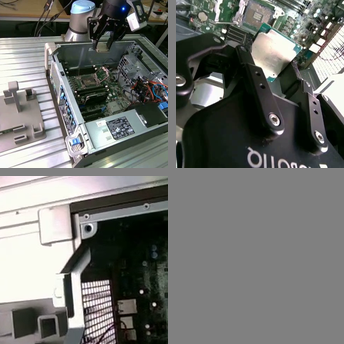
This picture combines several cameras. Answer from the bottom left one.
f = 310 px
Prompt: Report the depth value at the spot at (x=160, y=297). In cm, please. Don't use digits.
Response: thirty-five centimetres

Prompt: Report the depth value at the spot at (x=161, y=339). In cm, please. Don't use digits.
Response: thirty-five centimetres

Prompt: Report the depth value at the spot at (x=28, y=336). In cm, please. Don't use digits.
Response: forty-five centimetres

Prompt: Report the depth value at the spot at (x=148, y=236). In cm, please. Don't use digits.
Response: thirty-five centimetres

